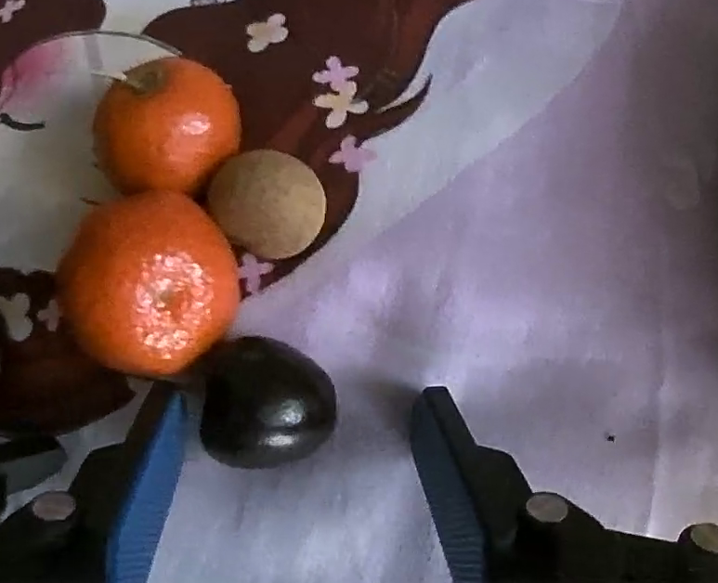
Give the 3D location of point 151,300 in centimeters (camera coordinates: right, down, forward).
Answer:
(-4.2, 0.2, 11.0)

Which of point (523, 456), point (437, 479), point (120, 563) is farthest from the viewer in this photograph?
point (523, 456)

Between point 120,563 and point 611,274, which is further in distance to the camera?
point 611,274

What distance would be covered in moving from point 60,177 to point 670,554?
17.0cm

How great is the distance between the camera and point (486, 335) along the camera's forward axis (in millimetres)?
132

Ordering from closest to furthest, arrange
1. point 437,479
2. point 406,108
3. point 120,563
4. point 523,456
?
point 120,563
point 437,479
point 523,456
point 406,108

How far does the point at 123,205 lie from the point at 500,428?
0.097 meters

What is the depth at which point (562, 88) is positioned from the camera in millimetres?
143

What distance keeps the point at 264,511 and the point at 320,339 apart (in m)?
0.043

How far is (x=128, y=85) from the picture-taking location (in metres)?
0.121

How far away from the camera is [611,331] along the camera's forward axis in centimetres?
12.9

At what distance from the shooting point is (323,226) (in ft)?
0.460

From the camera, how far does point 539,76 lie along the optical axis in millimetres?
144

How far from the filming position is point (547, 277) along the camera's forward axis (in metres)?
0.133

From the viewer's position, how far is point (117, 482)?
0.280 ft

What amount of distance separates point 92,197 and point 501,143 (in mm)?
112

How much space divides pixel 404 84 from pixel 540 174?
0.143ft

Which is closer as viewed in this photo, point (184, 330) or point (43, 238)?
point (184, 330)

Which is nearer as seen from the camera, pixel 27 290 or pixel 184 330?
pixel 184 330

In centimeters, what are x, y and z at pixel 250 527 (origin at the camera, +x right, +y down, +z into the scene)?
(-2.4, 5.6, 12.4)

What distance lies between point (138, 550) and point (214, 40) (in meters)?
0.137

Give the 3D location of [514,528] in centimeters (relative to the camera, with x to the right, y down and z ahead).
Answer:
(2.3, 3.5, 7.7)

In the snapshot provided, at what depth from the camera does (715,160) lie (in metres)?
0.136
